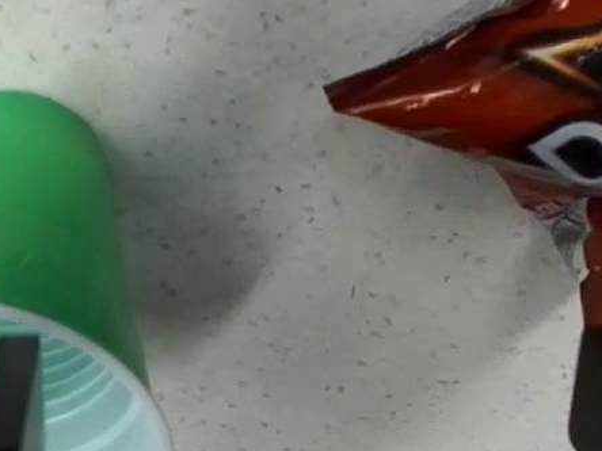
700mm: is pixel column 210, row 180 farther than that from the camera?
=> no
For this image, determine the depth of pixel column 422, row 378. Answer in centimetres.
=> 36.9cm
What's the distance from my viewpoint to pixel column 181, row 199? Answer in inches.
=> 12.2in
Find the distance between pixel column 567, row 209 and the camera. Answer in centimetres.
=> 29.7cm
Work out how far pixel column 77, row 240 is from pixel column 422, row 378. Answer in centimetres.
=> 18.1cm
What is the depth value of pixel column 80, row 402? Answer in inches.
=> 10.1in
